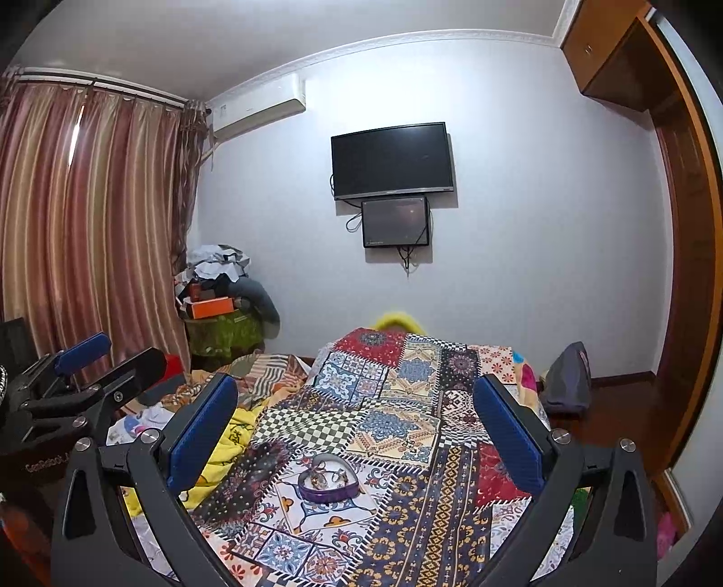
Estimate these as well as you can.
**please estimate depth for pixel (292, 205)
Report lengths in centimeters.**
181.3

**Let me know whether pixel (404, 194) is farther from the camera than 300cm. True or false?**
False.

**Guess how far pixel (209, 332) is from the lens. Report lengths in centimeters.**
166.9

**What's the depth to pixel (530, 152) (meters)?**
1.238

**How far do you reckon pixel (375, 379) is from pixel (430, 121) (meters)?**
1.499

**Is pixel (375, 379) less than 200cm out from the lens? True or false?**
True.

